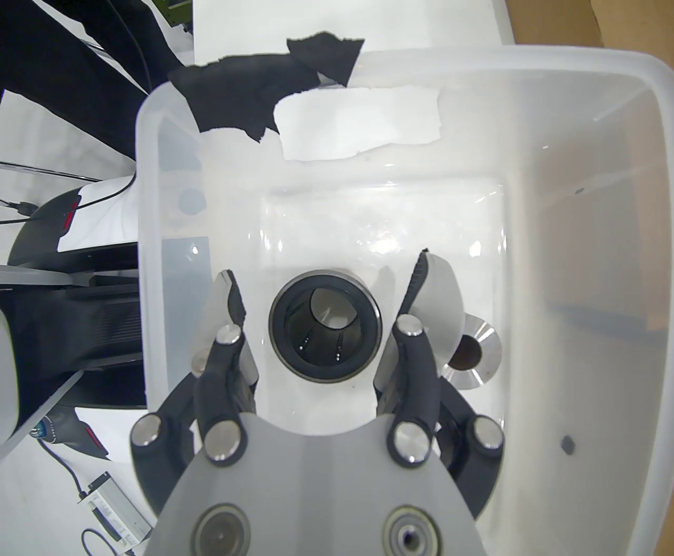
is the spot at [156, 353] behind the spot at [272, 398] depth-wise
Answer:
No
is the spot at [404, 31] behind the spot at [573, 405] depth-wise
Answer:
Yes
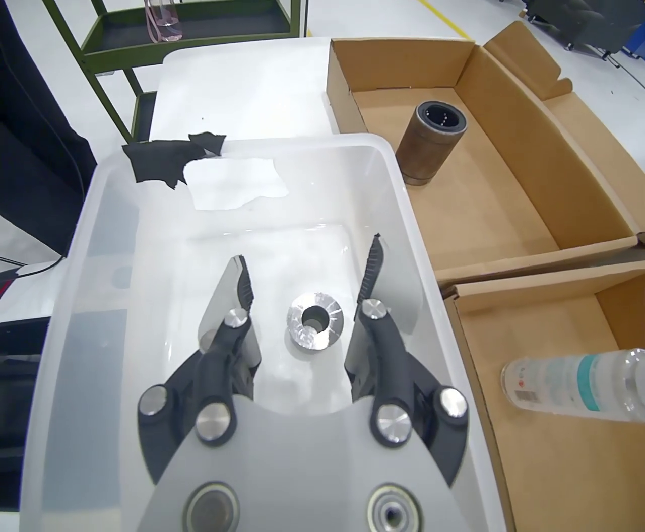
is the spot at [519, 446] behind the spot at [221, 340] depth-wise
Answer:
Yes
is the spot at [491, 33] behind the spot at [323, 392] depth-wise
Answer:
Yes
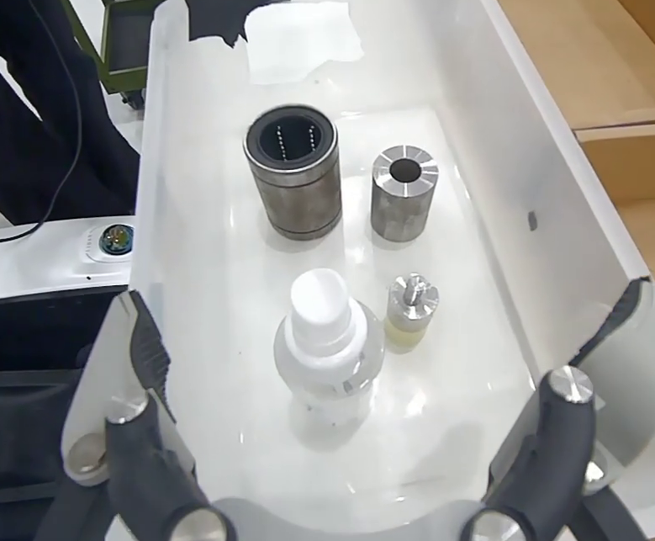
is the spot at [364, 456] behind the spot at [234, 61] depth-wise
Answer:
No
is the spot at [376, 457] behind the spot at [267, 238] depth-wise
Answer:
No
